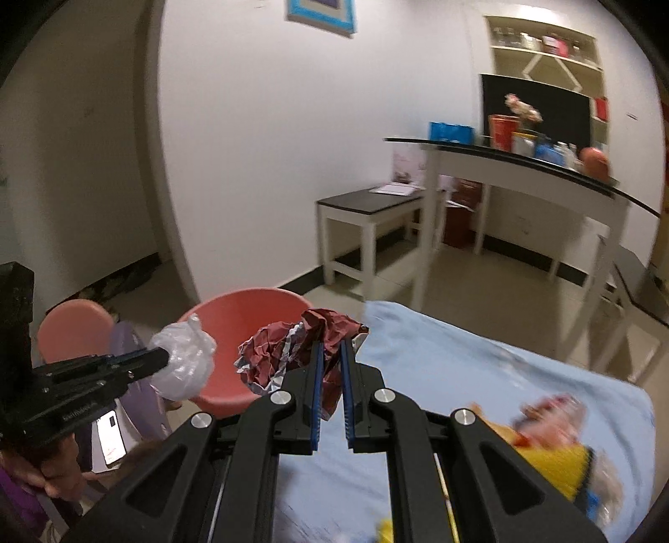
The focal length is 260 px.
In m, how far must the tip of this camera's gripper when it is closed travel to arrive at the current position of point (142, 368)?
0.140

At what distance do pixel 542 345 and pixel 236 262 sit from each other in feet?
4.549

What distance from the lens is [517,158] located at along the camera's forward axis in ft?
1.554

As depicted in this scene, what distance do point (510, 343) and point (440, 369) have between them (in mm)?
904

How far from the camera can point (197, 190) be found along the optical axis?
752 mm

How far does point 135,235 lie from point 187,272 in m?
1.235

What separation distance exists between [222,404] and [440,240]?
69.40 inches

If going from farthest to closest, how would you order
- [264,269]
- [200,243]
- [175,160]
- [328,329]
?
[264,269] → [200,243] → [175,160] → [328,329]

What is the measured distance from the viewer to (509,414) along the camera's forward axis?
0.217 m

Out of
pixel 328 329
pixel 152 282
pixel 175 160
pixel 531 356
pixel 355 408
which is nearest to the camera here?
pixel 355 408

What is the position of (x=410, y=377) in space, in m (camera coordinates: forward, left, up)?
(0.283, -0.093, -0.111)

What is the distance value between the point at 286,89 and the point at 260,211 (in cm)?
53.2

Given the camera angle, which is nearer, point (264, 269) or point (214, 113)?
point (214, 113)

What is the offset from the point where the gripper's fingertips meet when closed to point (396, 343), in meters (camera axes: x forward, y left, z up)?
(0.196, -0.083, -0.042)

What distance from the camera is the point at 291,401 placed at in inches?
2.91

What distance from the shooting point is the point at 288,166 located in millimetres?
982

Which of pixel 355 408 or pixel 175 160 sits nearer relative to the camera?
pixel 355 408

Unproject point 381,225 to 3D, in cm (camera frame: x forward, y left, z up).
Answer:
(165.1, -31.9, 38.6)

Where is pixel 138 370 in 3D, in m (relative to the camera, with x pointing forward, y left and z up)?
(0.137, 0.138, -0.062)

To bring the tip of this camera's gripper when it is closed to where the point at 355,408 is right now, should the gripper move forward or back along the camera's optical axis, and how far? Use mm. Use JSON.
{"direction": "back", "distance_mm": 54}

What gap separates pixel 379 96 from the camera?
1.186m

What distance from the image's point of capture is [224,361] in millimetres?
413

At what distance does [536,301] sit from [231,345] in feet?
4.935

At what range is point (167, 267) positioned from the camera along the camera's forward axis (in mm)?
1694

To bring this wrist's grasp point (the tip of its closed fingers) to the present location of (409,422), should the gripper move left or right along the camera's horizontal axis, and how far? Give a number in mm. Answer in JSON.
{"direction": "right", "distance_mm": 21}

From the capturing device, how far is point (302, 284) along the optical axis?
1275mm

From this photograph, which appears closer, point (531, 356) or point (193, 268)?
point (531, 356)
